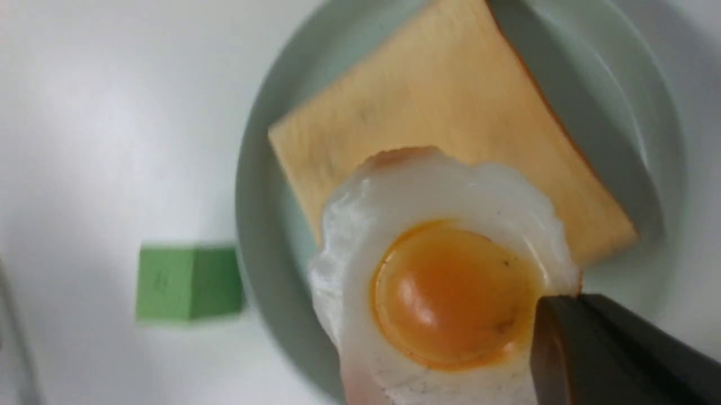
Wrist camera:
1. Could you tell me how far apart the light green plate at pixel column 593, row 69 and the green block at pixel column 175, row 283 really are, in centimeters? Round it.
About 20 cm
